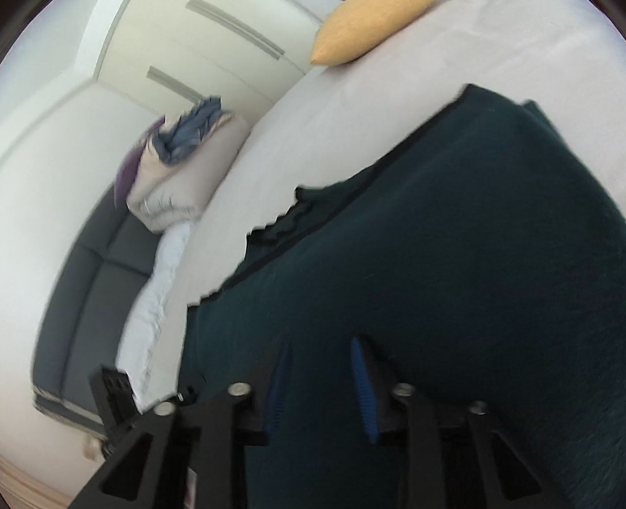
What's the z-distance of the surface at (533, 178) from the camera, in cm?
It's about 7.8 cm away.
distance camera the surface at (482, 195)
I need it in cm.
I'd say 9.6 cm.
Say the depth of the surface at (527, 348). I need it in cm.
Depth: 6.0 cm.
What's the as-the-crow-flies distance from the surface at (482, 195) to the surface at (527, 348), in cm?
Straight line: 6.9 cm.
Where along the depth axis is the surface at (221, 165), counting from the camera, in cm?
I'd estimate 112.9 cm.
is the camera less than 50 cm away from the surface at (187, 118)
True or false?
False.
